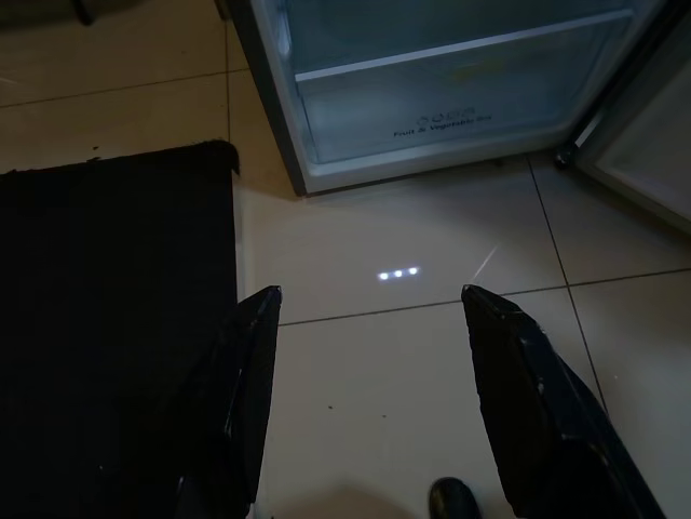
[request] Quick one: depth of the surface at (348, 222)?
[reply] 83.5 centimeters
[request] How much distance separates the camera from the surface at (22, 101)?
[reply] 95.7 centimeters
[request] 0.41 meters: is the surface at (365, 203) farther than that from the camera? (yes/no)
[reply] yes
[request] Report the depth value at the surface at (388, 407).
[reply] 71.0 centimeters
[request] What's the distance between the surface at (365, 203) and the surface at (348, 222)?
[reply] 5.0 centimeters
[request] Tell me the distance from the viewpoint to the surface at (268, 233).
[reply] 83.3 centimeters
